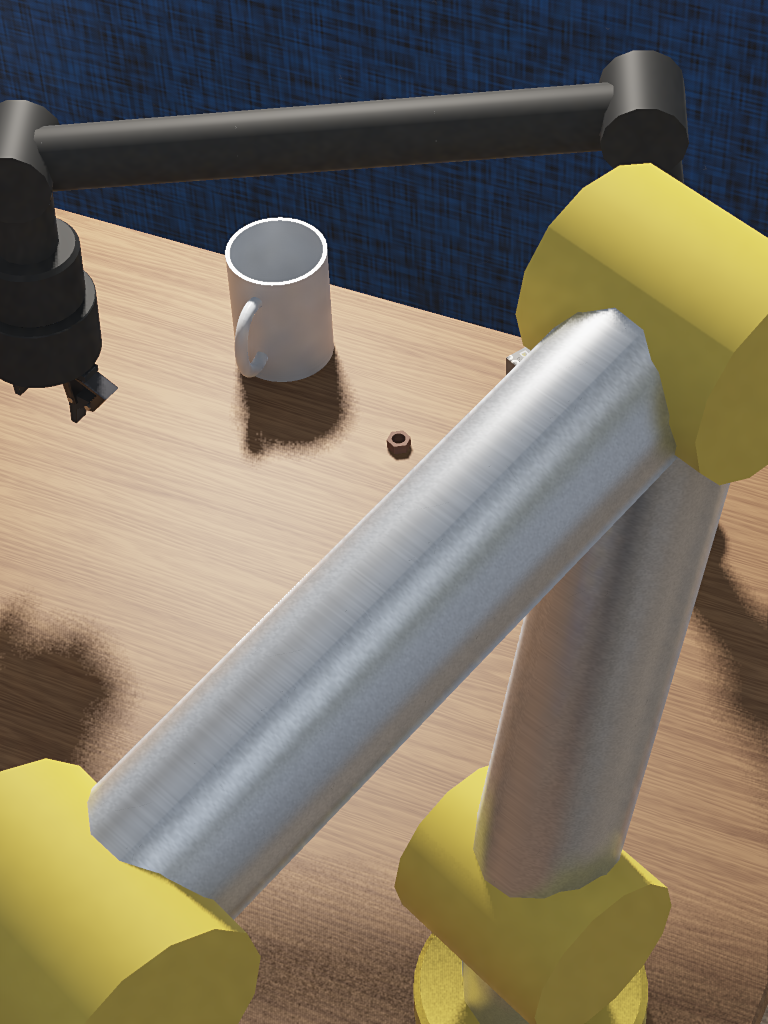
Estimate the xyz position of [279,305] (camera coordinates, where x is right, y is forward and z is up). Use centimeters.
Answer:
(-8.0, 181.4, 15.7)

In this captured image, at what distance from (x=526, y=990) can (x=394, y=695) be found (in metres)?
0.354

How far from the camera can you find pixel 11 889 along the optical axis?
986mm

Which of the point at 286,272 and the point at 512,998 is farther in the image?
the point at 286,272

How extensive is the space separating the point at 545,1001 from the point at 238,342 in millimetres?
651

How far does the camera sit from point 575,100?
1476 mm

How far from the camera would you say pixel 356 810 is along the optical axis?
1.593 meters

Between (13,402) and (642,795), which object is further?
(13,402)

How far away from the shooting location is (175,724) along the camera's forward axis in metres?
1.034

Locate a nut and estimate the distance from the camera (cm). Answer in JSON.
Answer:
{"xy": [400, 446], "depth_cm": 181.0}

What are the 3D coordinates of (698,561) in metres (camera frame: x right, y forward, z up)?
(0.158, 1.196, -0.025)

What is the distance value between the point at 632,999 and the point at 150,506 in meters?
0.559

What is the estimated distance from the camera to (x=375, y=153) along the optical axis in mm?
1496

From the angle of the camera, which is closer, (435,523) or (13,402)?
(435,523)

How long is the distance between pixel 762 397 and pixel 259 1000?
0.590 metres

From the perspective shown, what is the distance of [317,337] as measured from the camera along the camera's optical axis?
6.086 feet

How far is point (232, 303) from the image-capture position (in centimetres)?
184.6

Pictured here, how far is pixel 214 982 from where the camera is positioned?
1.005 metres
